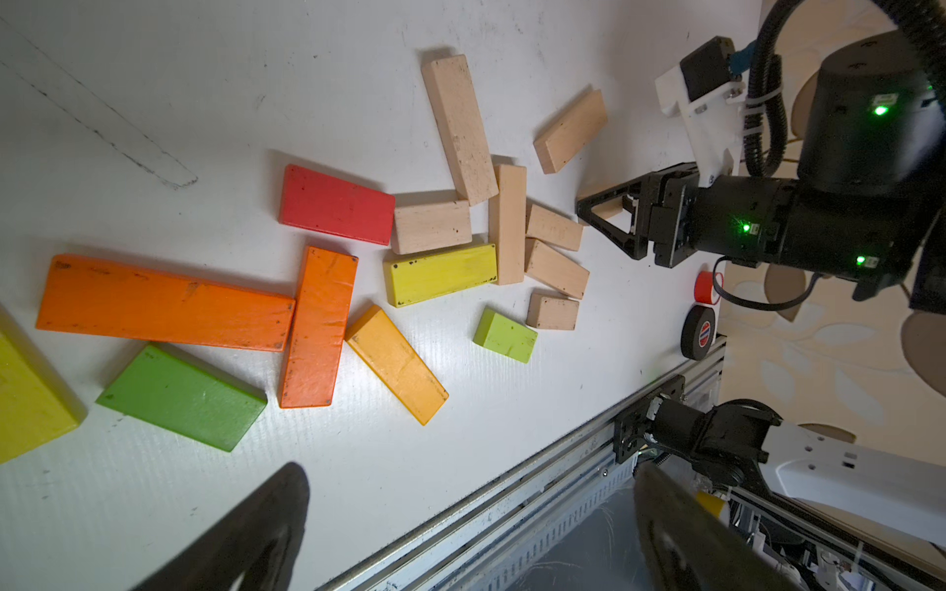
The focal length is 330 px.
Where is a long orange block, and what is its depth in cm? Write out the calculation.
Position in the image: (106, 298)
Edge pixels: (162, 341), (170, 273)
Span in pixels = sqrt((170 - 162)**2 + (341 - 273)**2) = 68 px
Physical span ~ 3.0 cm
Depth = focal length * physical span / span in pixels = 330 * 3.0 / 68 = 14.6 cm
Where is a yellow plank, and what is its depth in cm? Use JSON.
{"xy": [376, 339], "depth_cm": 21.3}
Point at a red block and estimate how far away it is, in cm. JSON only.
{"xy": [330, 206], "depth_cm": 18.5}
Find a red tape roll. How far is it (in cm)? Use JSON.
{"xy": [704, 294], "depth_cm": 53.3}
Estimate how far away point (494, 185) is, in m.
0.25
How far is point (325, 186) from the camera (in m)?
0.18
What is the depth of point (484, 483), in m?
0.32
